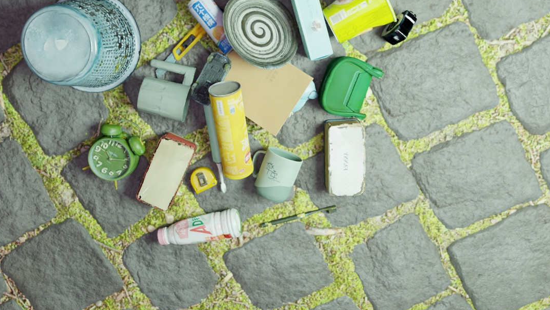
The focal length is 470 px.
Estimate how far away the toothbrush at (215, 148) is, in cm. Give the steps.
Opposite edges: (206, 104), (222, 192)
True span across the line of sight ~ 20.5 cm
Span in pixels = sqrt((222 - 206)**2 + (192 - 104)**2) = 89 px
Distance from the camera = focal length * true span / span in pixels = 470 * 20.5 / 89 = 108.3 cm
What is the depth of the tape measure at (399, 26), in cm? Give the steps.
Opposite edges: (385, 40), (416, 15)
True span across the line of sight ~ 8.3 cm
Span in pixels = sqrt((416 - 385)**2 + (40 - 15)**2) = 40 px
Distance from the camera = focal length * true span / span in pixels = 470 * 8.3 / 40 = 97.5 cm
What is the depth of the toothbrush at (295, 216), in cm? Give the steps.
Opposite edges: (260, 226), (336, 208)
True span across the line of sight ~ 18.8 cm
Span in pixels = sqrt((336 - 260)**2 + (226 - 208)**2) = 78 px
Distance from the camera = focal length * true span / span in pixels = 470 * 18.8 / 78 = 113.3 cm
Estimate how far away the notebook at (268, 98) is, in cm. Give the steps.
Opposite edges: (227, 54), (298, 100)
True span across the line of sight ~ 18.4 cm
Span in pixels = sqrt((298 - 227)**2 + (100 - 54)**2) = 85 px
Distance from the camera = focal length * true span / span in pixels = 470 * 18.4 / 85 = 101.7 cm
